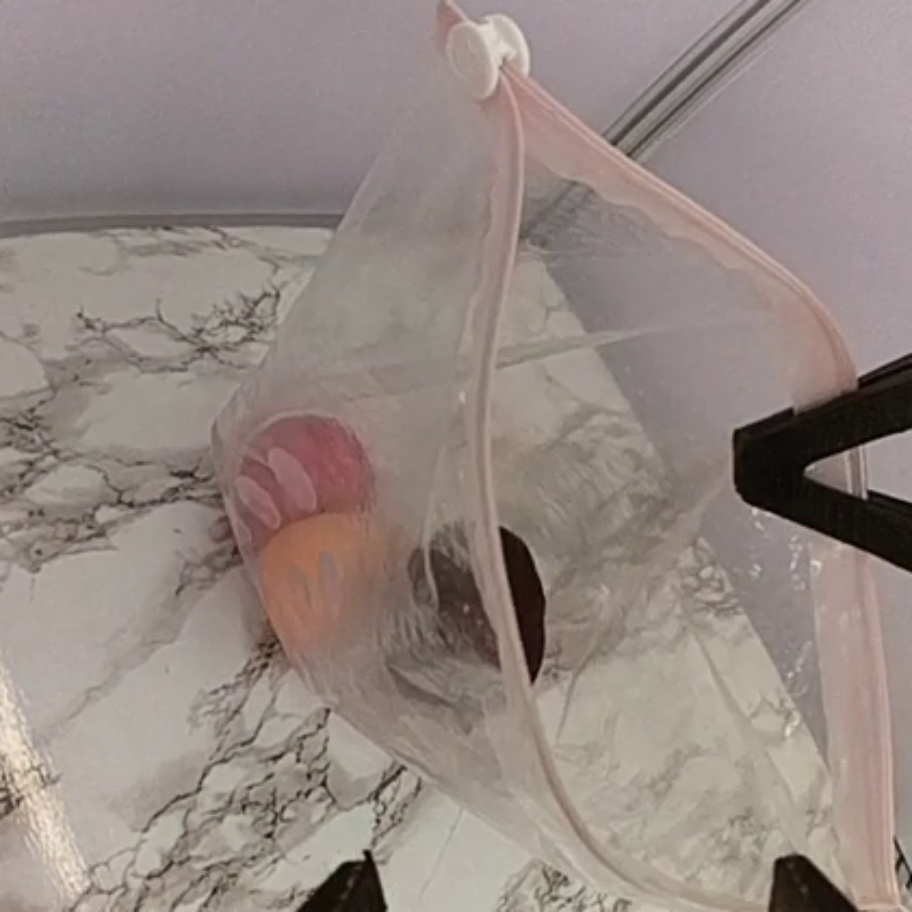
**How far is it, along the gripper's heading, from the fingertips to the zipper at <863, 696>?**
7.5 centimeters.

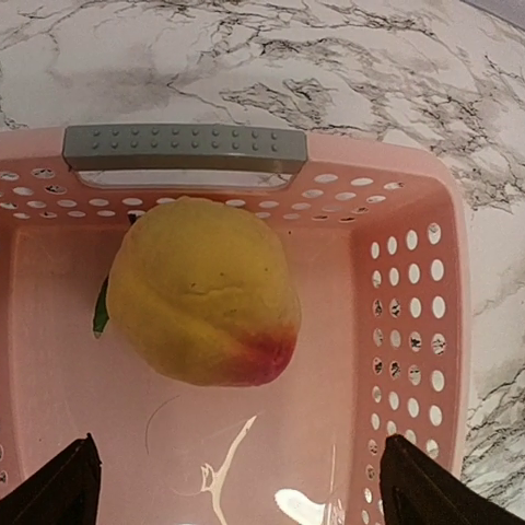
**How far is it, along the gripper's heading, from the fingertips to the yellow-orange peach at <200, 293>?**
4.0 centimeters.

